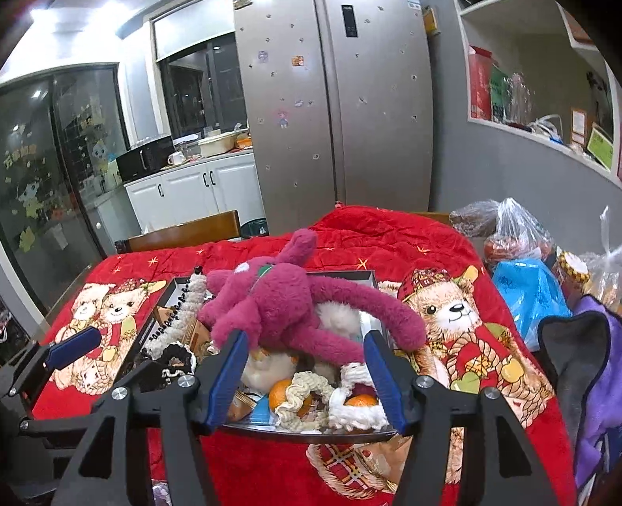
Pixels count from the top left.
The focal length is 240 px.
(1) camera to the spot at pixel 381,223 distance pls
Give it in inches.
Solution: around 17.5 in
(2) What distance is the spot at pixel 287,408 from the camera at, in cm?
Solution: around 16.2 cm
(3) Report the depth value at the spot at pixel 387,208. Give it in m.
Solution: around 1.215 m
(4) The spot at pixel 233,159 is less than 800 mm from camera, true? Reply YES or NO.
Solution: NO
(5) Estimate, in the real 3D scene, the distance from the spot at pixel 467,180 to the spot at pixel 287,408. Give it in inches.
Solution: around 41.9 in
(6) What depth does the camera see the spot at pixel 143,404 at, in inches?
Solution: around 2.3 in
